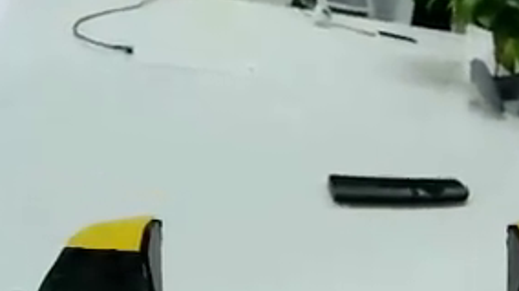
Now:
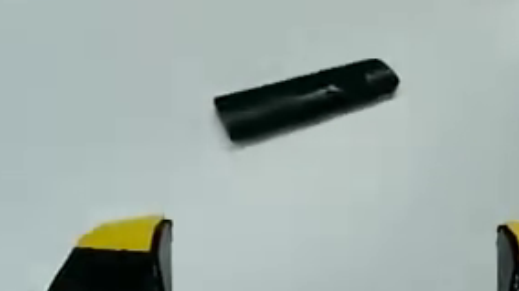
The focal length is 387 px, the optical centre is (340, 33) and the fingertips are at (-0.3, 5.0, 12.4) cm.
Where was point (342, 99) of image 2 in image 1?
[424, 199]
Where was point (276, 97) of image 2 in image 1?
[376, 186]
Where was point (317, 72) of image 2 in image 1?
[410, 178]
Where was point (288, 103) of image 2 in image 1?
[383, 192]
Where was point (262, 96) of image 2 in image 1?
[366, 182]
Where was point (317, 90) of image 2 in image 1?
[407, 188]
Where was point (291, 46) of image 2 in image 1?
[395, 162]
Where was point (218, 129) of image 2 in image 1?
[326, 195]
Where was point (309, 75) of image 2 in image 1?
[404, 179]
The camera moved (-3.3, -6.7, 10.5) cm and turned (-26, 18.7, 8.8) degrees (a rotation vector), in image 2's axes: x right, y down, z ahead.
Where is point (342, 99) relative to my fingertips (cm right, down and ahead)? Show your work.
Match in image 1: (424, 199)
Lens distortion: too large to triangulate
Estimated depth ≈ 29.7 cm
Right of the camera = (x − centre x) × depth ÷ focal length = (342 − 340) × 29.7 ÷ 387 = 0.2 cm
Down from the camera = (y − centre y) × depth ÷ focal length = (99 − 33) × 29.7 ÷ 387 = 5.1 cm
From the fingertips = (right, down, depth) − fingertips = (0.2, 5.1, 29.7) − (-0.3, 5.0, 12.4) = (0.5, 0.1, 17.3) cm
Is that point where the fingertips would close? no
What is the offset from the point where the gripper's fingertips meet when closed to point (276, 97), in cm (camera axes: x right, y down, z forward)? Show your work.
Match in image 1: (376, 186)
Lens distortion: too large to triangulate
Estimated depth ≈ 28.0 cm
Right of the camera = (x − centre x) × depth ÷ focal length = (276 − 340) × 28.0 ÷ 387 = -4.6 cm
Down from the camera = (y − centre y) × depth ÷ focal length = (97 − 33) × 28.0 ÷ 387 = 4.6 cm
From the fingertips = (right, down, depth) − fingertips = (-4.6, 4.6, 28.0) − (-0.3, 5.0, 12.4) = (-4.3, -0.4, 15.6) cm
Is that point where the fingertips would close? no
